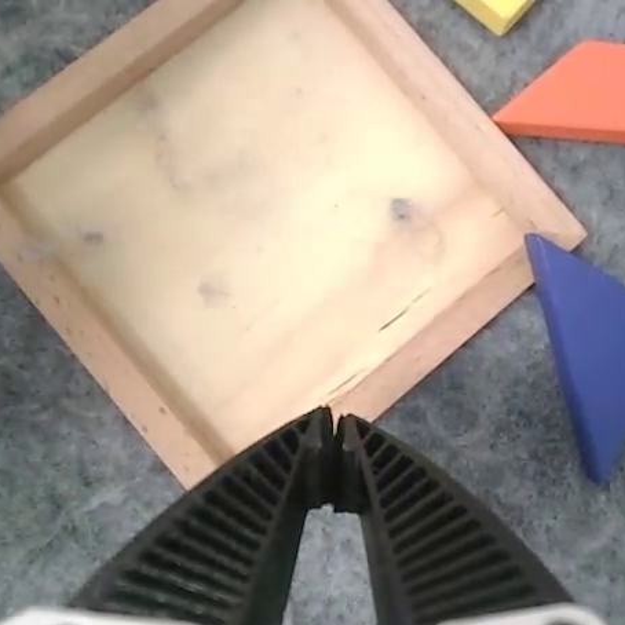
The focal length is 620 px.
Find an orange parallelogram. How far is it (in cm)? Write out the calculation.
Location: (616, 95)
Edges: (615, 144), (623, 42)
Size in the image = sqrt((623 - 615)^2 + (144 - 42)^2) = 102 px
True size ≈ 2.8 cm
Depth = focal length * true size / size in the image = 620 * 2.8 / 102 = 17.0 cm
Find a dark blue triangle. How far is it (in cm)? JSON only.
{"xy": [602, 344], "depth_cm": 16.4}
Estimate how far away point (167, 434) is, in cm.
16.7
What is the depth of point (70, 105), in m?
0.17
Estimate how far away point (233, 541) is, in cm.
9.2
